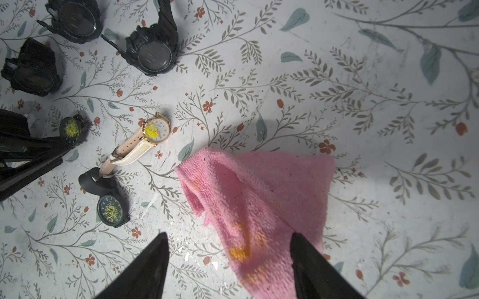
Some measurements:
**Question:** How much is the width of the cream watch at pixel x=153, y=133 (centimeters)?
**Answer:** The cream watch at pixel x=153, y=133 has a width of 2.7 cm.

**Question:** Depth-wise, which is further back, the pink cloth at pixel x=247, y=187 or the cream watch at pixel x=153, y=133?
**Answer:** Comparing how far the pink cloth at pixel x=247, y=187 and the cream watch at pixel x=153, y=133 are from the camera, the farther is the cream watch.

**Question:** Depth to the dark watch at pixel x=150, y=53, please. Give it in centimeters.
**Answer:** Relative to the camera, the dark watch at pixel x=150, y=53 sits at a depth of 19.0 cm.

**Question:** The cream watch at pixel x=153, y=133, length end to end (centimeters)?
**Answer:** In real life, the cream watch at pixel x=153, y=133 is about 11.7 cm long.

